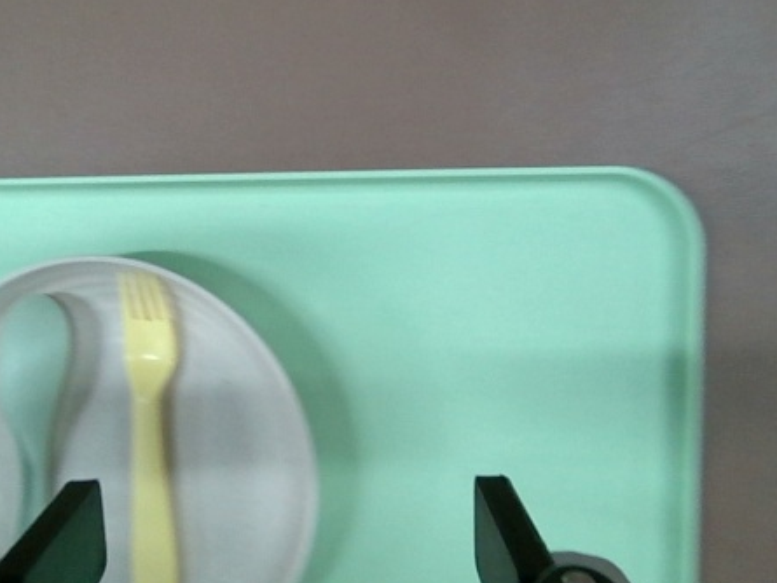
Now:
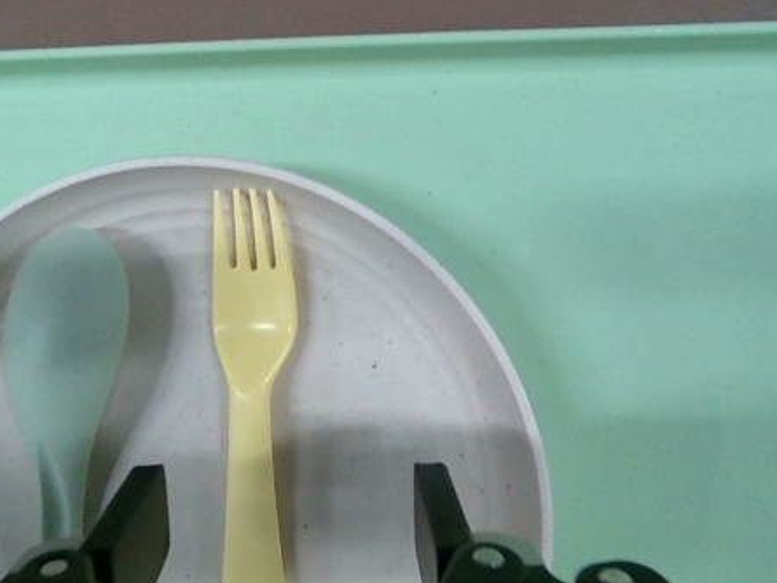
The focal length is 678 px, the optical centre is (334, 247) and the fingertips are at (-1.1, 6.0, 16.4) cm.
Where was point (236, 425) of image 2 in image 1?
[138, 417]
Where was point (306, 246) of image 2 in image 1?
[179, 306]
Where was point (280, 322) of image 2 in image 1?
[161, 355]
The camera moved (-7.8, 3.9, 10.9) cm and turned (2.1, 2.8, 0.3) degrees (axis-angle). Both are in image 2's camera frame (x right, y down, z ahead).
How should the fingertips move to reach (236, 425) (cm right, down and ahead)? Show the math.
Match in image 1: (138, 417)
Lens distortion: small
With the camera's turn undone = (138, 417) rotated by (-2.1, -2.8, -0.3) degrees = (100, 448)
Disparity in x = 100 − 236 = -136 px
Pixels from centre = 100 − 334 = -234 px
Depth = (focal length × move right − pixels from centre × move ahead) / disparity = (678 × (-7.8) − (-234) × 10.9) / (-136) = (-5288.4 − (-2550.6)) / (-136) = -2737.8 / (-136) = 20.1 cm
Right of the camera = (x − centre x) × depth / focal length = (236 − 334) × 20.1 / 678 = -2.9 cm
Down from the camera = (y − centre y) × depth / focal length = (425 − 247) × 20.1 / 678 = 5.3 cm
Offset = (right, down, depth) − fingertips = (-2.9, 5.3, 20.1) − (-1.1, 6.0, 16.4) = (-1.8, -0.7, 3.7) cm
If I closed now, would that point be between the fingertips? no
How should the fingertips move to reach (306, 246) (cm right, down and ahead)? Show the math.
Match in image 1: (179, 306)
Lens distortion: small
With the camera's turn undone = (179, 306) rotated by (-2.1, -2.8, -0.3) degrees = (143, 333)
Disparity in x = 143 − 306 = -163 px
Pixels from centre = 143 − 334 = -191 px
Depth = (focal length × move right − pixels from centre × move ahead) / disparity = (678 × (-7.8) − (-191) × 10.9) / (-163) = (-5288.4 − (-2081.9)) / (-163) = -3206.5 / (-163) = 19.7 cm
Right of the camera = (x − centre x) × depth / focal length = (306 − 334) × 19.7 / 678 = -0.8 cm
Down from the camera = (y − centre y) × depth / focal length = (246 − 247) × 19.7 / 678 = 0.0 cm
Offset = (right, down, depth) − fingertips = (-0.8, 0.0, 19.7) − (-1.1, 6.0, 16.4) = (0.3, -6.0, 3.3) cm
If I closed now, would that point be between the fingertips? no
